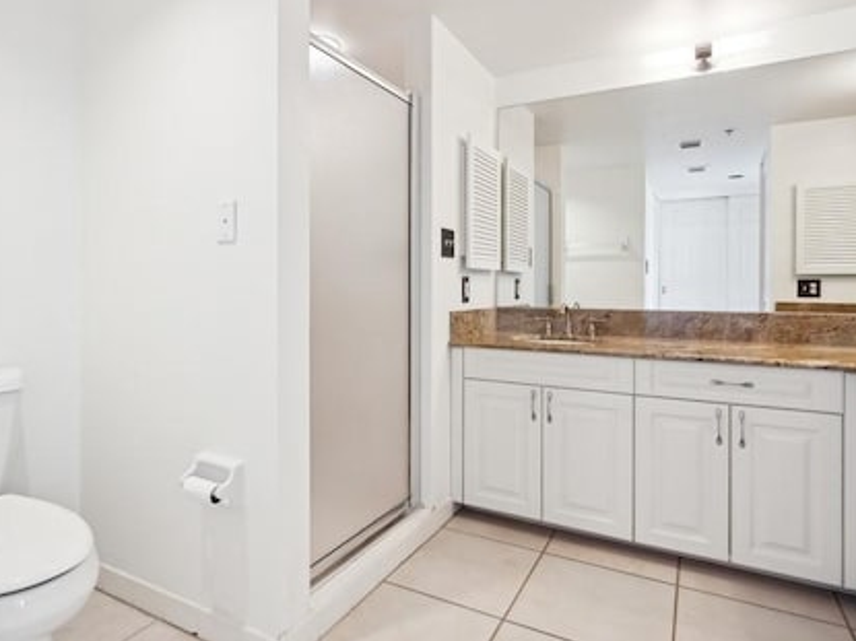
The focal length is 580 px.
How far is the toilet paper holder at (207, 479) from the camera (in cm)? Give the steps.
Opposite edges: (182, 475), (234, 488)
True size ≈ 14.9 cm
Apparent size = √((234 - 182)² + (488 - 475)²) = 54 px
Distance = focal length · true size / apparent size = 580 · 14.9 / 54 = 160.0 cm
